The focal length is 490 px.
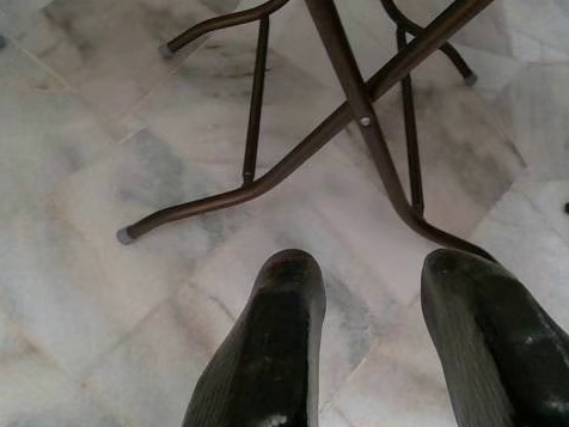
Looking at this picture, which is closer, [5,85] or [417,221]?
[417,221]

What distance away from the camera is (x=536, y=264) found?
32.51 inches

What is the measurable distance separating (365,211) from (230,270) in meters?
0.260

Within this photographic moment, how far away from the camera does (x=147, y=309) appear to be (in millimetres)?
752

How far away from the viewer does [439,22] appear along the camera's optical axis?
1.516 ft

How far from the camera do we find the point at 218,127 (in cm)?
93.7

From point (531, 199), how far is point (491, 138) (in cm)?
15.7

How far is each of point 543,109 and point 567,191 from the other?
219mm

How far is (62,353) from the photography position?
2.344 feet

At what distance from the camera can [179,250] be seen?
0.804m

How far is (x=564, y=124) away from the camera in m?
1.010

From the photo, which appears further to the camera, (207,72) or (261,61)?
(207,72)

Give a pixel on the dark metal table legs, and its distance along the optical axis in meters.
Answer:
(352, 96), 0.513 meters

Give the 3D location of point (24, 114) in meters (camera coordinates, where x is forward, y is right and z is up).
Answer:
(0.931, -0.471, 0.179)

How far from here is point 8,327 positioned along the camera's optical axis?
72.9cm

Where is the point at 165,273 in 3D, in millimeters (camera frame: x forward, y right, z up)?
(783, -186, -96)

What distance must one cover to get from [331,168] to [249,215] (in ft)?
0.610

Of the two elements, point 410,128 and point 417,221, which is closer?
point 417,221
